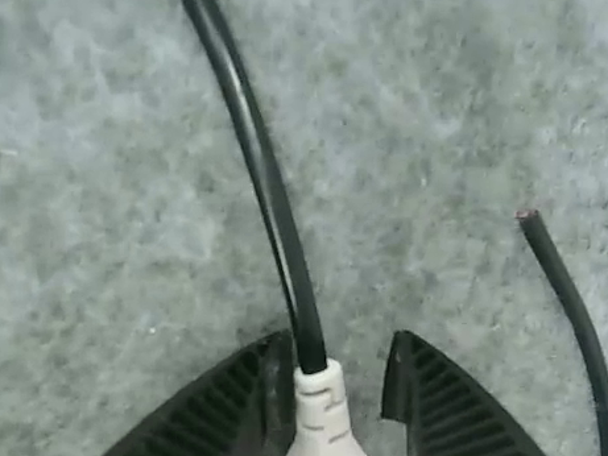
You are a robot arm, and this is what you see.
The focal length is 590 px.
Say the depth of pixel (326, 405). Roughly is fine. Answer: 4 in
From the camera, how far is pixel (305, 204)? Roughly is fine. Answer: 5 in
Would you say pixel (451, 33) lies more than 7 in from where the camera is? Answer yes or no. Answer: no
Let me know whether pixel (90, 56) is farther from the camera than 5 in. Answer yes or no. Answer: no
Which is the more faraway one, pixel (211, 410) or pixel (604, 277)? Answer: pixel (604, 277)
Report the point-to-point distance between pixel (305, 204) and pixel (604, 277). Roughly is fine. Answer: 4 in
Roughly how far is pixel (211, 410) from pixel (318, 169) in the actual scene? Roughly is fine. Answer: 2 in
